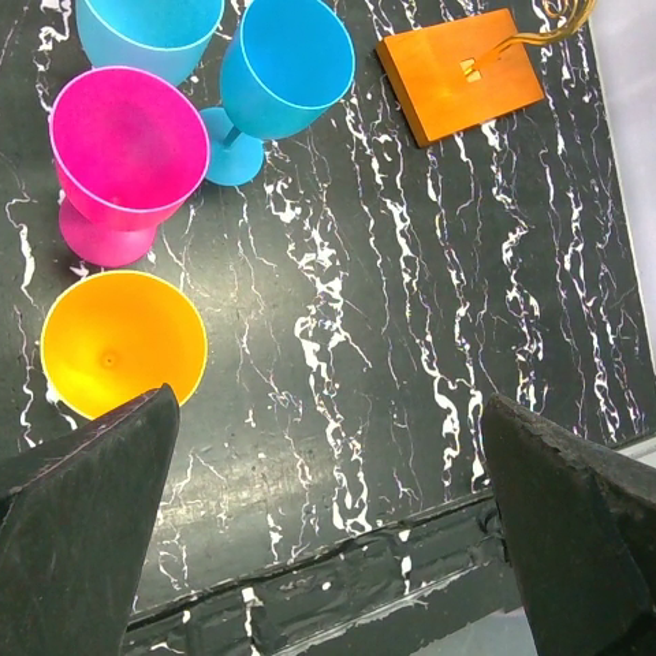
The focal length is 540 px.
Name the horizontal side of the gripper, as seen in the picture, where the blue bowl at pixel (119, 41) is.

left

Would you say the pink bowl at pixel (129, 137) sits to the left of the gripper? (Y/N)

Y

